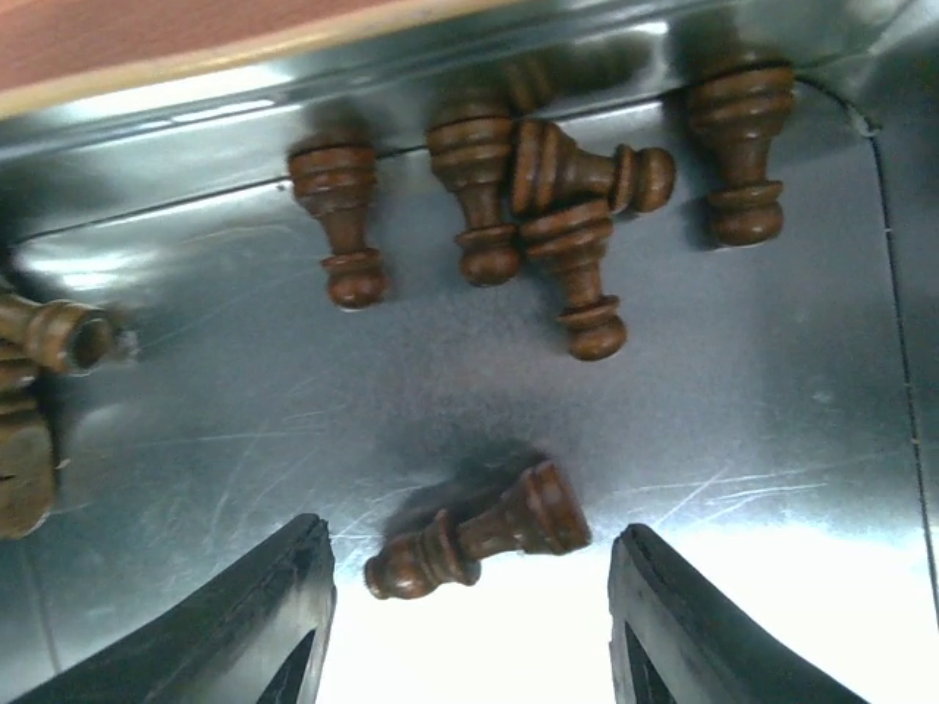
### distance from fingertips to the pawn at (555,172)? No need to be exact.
The pawn at (555,172) is 6cm away.

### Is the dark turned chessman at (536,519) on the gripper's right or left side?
Should be right.

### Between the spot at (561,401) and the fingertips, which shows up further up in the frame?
In the frame, the spot at (561,401) appears further up.

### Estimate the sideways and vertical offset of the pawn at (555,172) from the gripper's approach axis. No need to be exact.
Move the gripper 1cm to the right and 6cm up.

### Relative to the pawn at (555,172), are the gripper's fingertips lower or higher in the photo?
In the photo, the gripper's fingertips appear lower than the pawn at (555,172).

